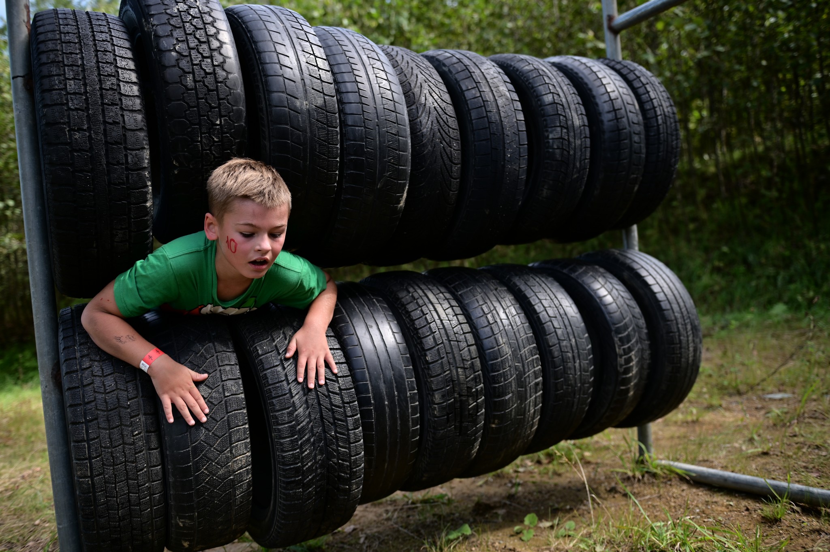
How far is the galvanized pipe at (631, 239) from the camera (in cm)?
324.2
